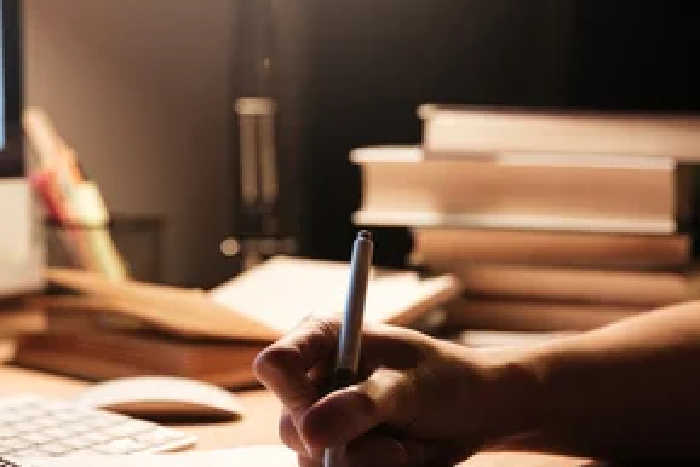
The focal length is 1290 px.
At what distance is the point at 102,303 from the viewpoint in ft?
3.42

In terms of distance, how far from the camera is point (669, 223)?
117 cm

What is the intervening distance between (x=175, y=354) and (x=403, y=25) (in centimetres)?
69

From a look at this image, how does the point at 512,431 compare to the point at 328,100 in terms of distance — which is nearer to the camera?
the point at 512,431

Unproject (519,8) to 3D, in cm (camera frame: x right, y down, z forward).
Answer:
(20, -26, 151)

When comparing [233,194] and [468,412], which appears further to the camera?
[233,194]

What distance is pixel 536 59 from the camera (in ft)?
4.83

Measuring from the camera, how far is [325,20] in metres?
1.56

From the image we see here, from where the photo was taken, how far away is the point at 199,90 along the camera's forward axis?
1.70 metres

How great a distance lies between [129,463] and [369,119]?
0.94 metres

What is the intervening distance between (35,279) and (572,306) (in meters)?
0.62

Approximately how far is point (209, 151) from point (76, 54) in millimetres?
284

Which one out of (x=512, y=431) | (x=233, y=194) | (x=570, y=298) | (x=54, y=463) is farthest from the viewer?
(x=233, y=194)

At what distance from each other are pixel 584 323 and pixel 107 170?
644 mm

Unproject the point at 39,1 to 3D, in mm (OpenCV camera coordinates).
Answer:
(-350, -262, 1426)

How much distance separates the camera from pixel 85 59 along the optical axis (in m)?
1.50

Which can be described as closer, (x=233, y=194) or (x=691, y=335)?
(x=691, y=335)

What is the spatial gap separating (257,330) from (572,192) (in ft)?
1.16

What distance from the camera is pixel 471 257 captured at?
4.00 feet

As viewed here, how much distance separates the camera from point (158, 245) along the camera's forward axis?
1344mm

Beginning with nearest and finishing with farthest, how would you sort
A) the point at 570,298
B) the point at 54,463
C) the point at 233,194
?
the point at 54,463 → the point at 570,298 → the point at 233,194

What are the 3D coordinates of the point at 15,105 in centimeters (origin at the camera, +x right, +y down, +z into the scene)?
(-30, -11, 112)

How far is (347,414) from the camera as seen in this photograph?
2.18ft
